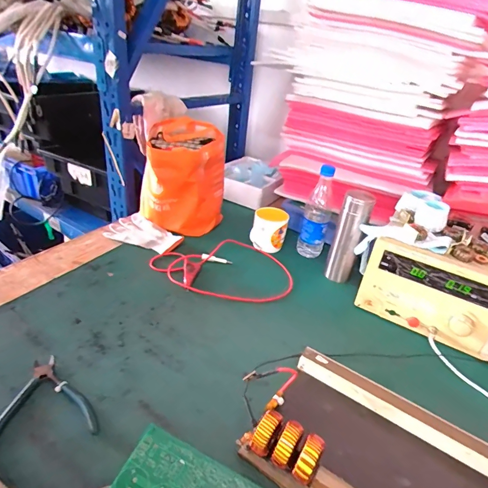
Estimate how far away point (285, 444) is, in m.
0.417
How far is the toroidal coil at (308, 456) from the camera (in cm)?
41.5
